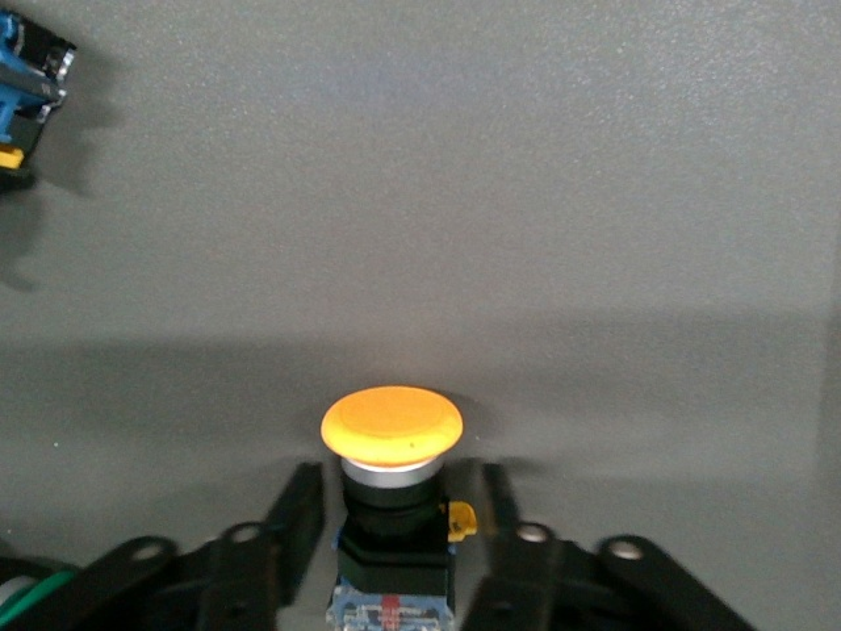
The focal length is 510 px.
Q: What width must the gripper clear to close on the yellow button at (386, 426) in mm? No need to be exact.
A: 39
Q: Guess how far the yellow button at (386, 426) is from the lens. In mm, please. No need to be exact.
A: 139
